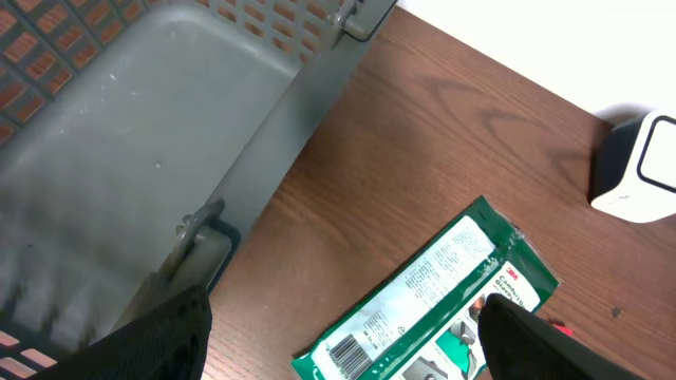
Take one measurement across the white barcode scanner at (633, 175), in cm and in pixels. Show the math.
Physical size ~ 13.4 cm
Opposite edges: (633, 119), (633, 221)
Size in pixels = 221 - 119 = 102 px
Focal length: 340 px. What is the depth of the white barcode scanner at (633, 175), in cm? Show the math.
Distance from the camera = focal length * physical size / size in pixels = 340 * 13.4 / 102 = 44.7 cm
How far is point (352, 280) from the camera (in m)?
0.381
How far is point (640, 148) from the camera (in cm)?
41.1
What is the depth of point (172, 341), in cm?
8.2
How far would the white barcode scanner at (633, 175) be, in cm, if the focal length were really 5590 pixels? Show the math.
Distance from the camera = focal length * physical size / size in pixels = 5590 * 13.4 / 102 = 734.4 cm
